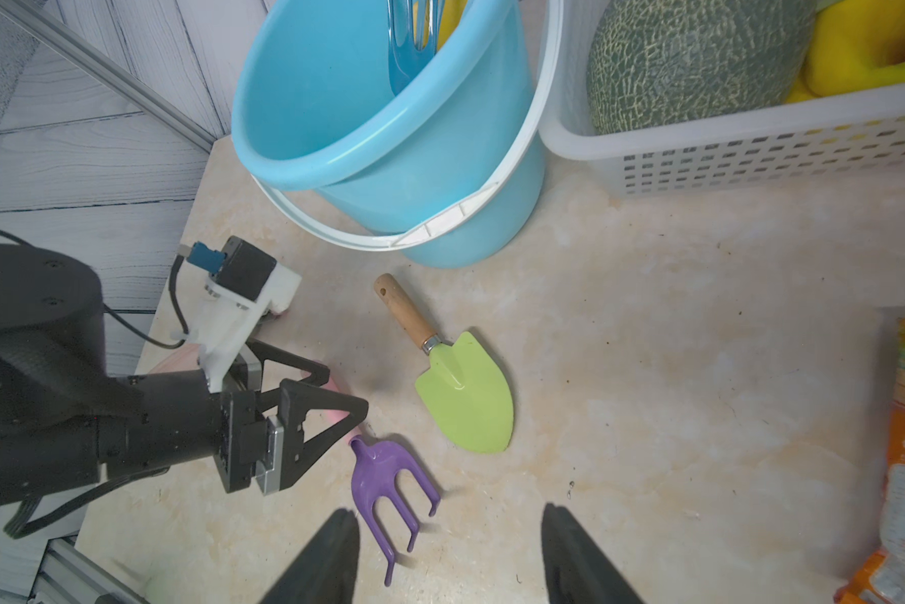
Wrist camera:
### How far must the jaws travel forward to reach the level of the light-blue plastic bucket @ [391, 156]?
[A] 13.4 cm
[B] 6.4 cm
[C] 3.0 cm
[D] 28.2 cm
A

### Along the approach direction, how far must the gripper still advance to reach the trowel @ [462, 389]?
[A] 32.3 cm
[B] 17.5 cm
B

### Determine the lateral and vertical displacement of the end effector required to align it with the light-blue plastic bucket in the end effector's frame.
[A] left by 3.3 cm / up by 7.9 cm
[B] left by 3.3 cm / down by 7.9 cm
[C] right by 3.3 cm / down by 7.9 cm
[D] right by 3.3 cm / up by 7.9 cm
A

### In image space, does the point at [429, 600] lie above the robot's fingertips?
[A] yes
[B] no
B

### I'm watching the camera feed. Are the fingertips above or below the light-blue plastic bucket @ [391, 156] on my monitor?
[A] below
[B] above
A

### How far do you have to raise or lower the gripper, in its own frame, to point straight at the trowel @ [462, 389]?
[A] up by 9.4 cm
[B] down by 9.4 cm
B

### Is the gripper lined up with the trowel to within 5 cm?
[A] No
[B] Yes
A

